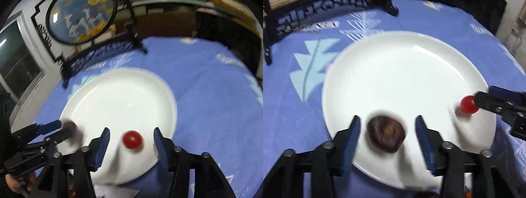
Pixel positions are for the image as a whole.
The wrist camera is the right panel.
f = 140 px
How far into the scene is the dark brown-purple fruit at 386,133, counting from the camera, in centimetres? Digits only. 13.6
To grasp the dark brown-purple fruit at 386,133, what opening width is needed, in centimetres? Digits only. 4.2
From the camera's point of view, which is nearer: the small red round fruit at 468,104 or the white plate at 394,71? small red round fruit
